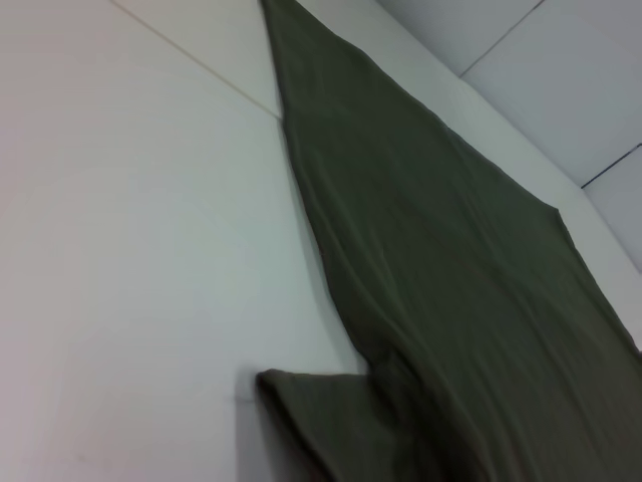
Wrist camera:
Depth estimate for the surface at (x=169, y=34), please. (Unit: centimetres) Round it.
36 centimetres
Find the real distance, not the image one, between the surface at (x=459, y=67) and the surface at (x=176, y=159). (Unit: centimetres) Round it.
84 centimetres
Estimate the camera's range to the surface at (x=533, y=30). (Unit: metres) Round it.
0.99 metres
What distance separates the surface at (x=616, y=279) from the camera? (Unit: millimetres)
874 millimetres
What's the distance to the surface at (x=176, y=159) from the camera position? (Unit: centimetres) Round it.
28 centimetres
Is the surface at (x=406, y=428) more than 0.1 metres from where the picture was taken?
yes
